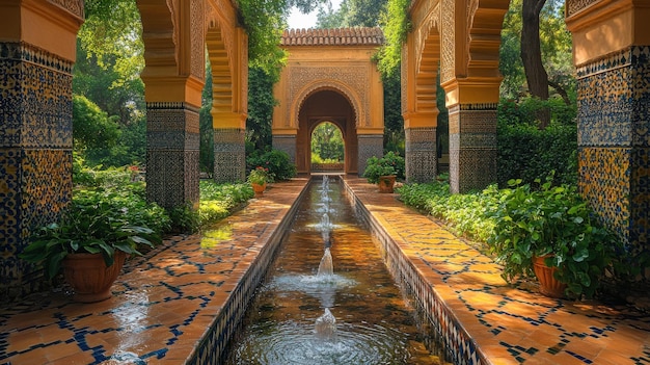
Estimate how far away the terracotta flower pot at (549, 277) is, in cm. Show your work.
Edge pixels: (535, 256), (558, 298)
Physical size ≈ 37.4 cm
Size in the image = sqrt((558 - 535)^2 + (298 - 256)^2) = 48 px
Focal length ≈ 540 px
Distance from the camera = focal length * physical size / size in the image = 540 * 37.4 / 48 = 420.8 cm
